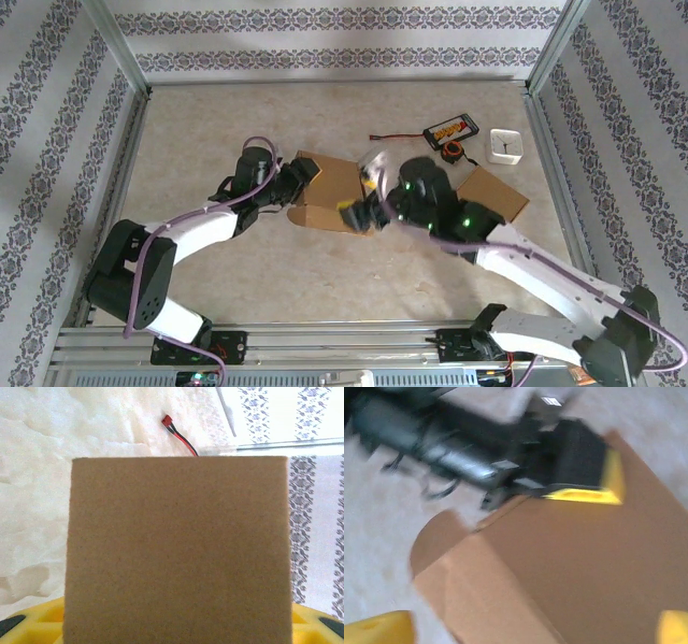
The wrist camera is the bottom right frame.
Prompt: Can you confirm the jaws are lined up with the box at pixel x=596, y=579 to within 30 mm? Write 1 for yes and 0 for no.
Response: 0

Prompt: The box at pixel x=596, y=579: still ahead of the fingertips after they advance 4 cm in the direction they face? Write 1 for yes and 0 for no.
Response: 1

